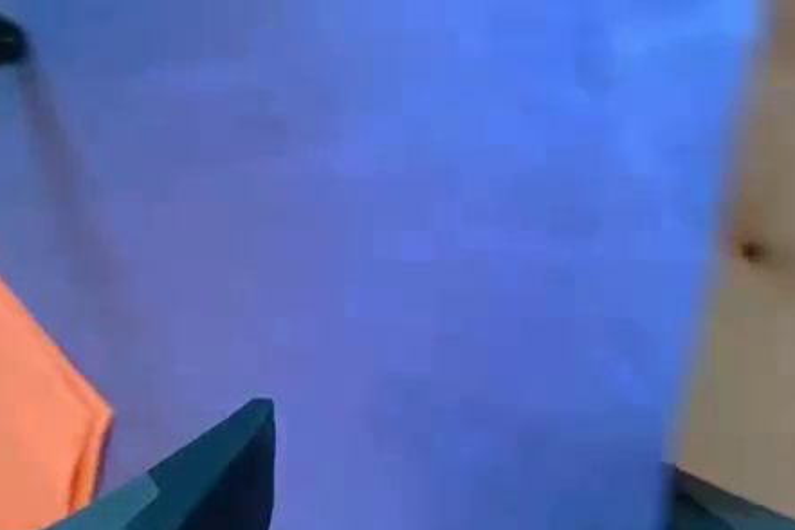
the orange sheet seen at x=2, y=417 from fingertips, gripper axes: Left 17.4 centimetres, down 8.2 centimetres, forward 14.8 centimetres
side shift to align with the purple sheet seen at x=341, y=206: Left 1.1 centimetres
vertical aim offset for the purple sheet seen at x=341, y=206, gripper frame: Up 3.6 centimetres
